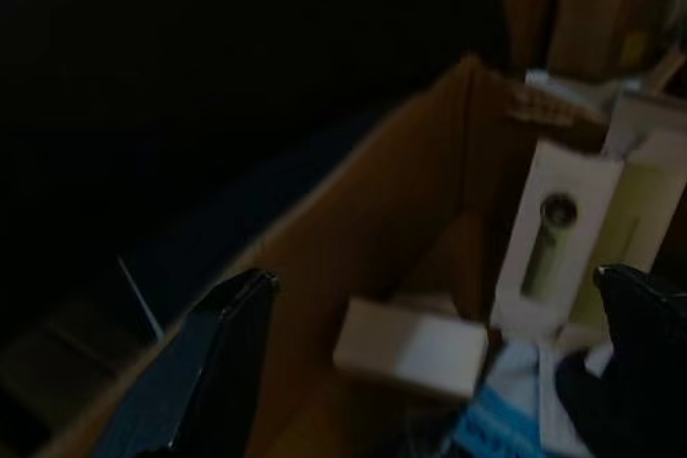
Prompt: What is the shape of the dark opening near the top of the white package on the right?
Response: Round

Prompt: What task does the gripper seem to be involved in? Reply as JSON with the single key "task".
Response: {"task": "picking items out of or placing them into a cardboard box"}

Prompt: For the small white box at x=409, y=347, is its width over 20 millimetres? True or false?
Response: True.

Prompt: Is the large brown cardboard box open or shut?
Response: The large brown cardboard box is open.

